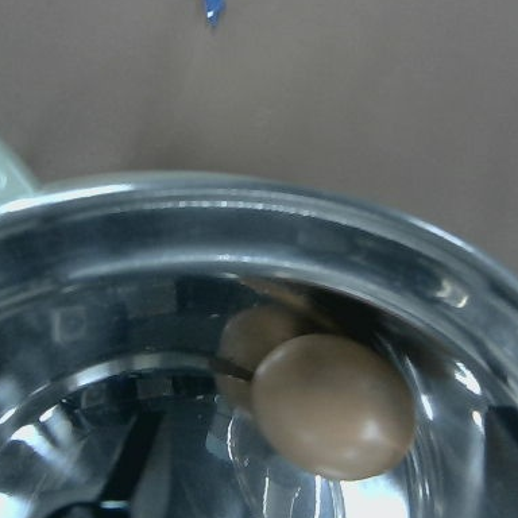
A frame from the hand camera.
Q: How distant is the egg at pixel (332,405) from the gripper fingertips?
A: I'd put it at 2.5 centimeters.
